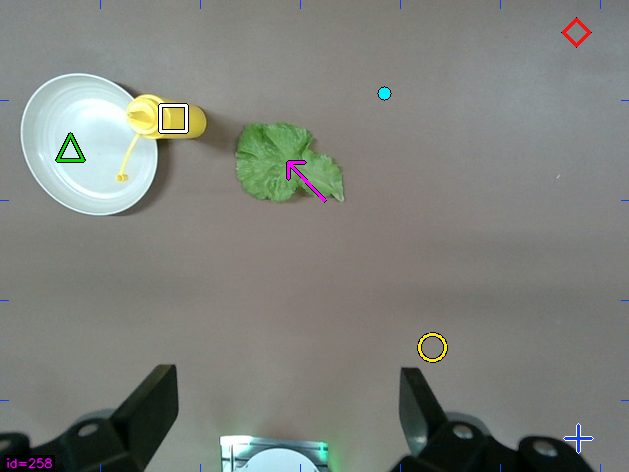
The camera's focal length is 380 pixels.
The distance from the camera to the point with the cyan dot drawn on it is 52.9cm.
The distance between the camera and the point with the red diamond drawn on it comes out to 50.1cm.
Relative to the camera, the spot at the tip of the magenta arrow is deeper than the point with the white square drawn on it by 11.7cm.
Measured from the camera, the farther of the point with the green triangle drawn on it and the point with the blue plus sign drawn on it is the point with the blue plus sign drawn on it.
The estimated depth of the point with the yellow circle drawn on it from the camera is 62.5cm.
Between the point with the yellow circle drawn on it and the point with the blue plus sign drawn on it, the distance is 31.4cm.
